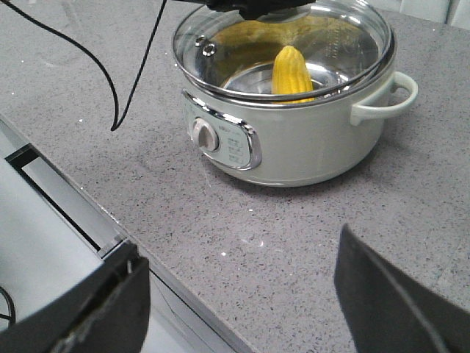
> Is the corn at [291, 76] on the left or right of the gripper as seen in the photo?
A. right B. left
A
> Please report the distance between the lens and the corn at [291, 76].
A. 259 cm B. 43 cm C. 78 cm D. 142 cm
B
